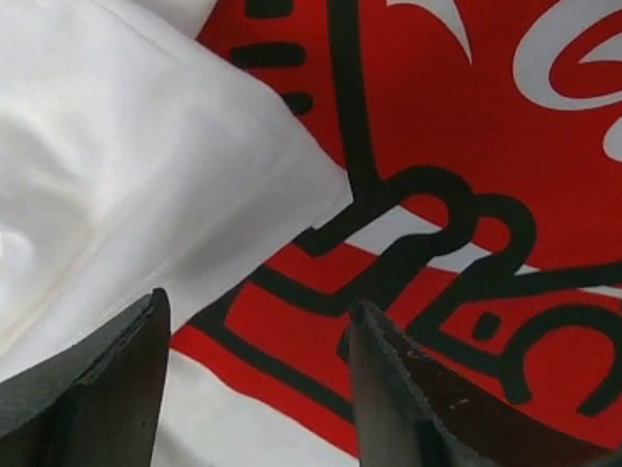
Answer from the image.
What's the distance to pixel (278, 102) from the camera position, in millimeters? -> That's 145 mm.
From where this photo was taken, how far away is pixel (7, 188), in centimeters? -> 15.5 cm from the camera.
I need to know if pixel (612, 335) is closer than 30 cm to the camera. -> Yes
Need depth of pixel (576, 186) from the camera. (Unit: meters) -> 0.176 m from the camera.
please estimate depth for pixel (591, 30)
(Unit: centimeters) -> Close to 16.1 cm.
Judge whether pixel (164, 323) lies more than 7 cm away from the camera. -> Yes
